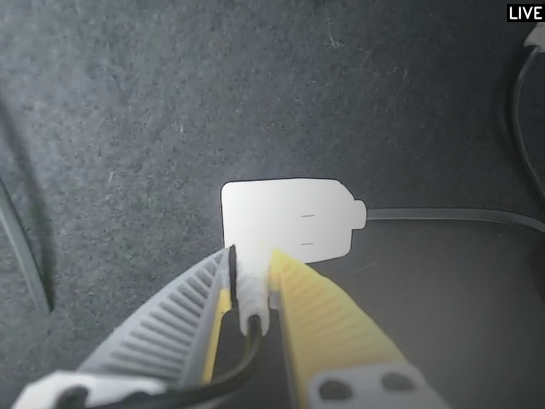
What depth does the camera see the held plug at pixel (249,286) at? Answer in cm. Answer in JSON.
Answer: {"result_cm": 12.2}
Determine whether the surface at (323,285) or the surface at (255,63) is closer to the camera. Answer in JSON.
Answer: {"result": "surface at (323,285)"}
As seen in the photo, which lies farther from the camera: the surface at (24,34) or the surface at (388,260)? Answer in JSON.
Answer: {"result": "surface at (388,260)"}
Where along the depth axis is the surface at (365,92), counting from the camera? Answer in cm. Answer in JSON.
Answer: {"result_cm": 15.8}
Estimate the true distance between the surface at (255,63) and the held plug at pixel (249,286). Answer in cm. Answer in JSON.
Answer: {"result_cm": 8.3}
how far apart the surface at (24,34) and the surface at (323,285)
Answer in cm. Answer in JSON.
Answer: {"result_cm": 12.9}
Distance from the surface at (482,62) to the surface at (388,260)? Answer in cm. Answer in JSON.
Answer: {"result_cm": 9.5}
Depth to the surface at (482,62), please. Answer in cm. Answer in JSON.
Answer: {"result_cm": 16.2}
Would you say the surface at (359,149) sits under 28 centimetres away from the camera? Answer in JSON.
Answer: {"result": true}
